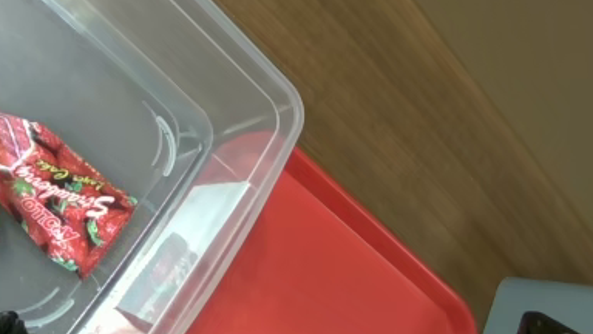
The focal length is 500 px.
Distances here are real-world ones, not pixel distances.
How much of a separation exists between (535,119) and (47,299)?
49.8 centimetres

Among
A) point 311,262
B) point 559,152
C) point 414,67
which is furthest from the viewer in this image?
point 559,152

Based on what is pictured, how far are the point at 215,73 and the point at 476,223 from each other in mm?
334

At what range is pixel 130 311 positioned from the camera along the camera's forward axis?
0.245m

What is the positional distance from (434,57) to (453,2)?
0.180ft

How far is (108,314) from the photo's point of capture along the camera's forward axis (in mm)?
269

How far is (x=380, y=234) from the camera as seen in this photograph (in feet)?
1.321

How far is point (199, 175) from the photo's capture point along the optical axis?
314 mm

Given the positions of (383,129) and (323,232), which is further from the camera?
(383,129)

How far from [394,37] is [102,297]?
13.55 inches

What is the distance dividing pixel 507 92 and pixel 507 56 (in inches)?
1.82

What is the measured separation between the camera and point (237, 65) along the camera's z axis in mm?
259

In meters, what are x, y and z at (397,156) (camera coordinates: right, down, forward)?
(0.090, -0.009, 0.453)

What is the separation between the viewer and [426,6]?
50.2 cm

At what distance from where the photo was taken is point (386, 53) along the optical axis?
46.7 centimetres

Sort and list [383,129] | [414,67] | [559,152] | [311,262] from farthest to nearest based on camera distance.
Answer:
[559,152] → [414,67] → [383,129] → [311,262]

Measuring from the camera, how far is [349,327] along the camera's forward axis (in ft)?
1.262

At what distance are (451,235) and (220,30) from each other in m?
0.326

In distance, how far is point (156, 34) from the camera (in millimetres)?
281

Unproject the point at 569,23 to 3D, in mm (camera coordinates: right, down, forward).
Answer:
(242, -127, 453)

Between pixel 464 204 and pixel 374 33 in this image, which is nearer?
pixel 374 33

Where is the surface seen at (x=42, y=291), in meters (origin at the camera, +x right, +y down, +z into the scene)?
(-0.138, 0.067, 0.265)

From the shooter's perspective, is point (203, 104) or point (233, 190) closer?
point (233, 190)
